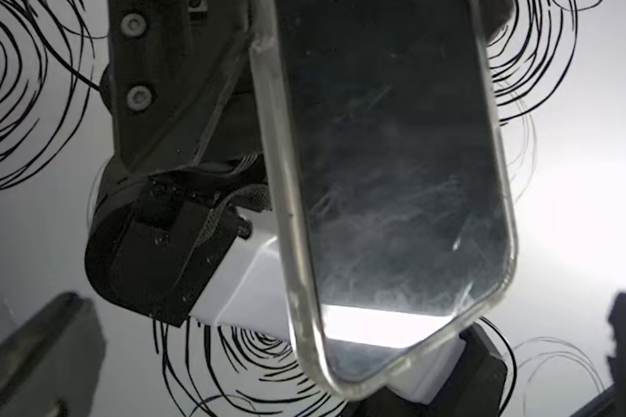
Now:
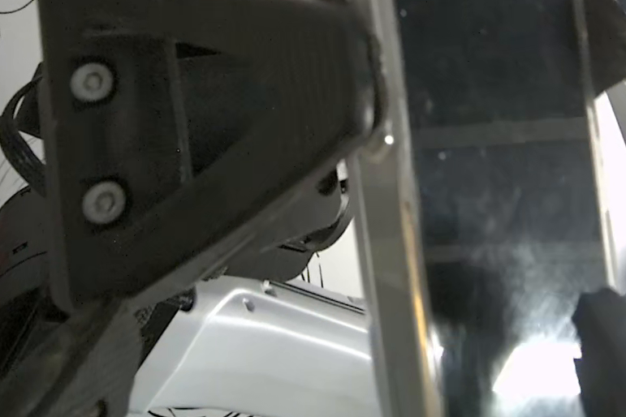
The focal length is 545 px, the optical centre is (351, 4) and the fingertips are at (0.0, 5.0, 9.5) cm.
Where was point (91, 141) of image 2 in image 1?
[133, 61]
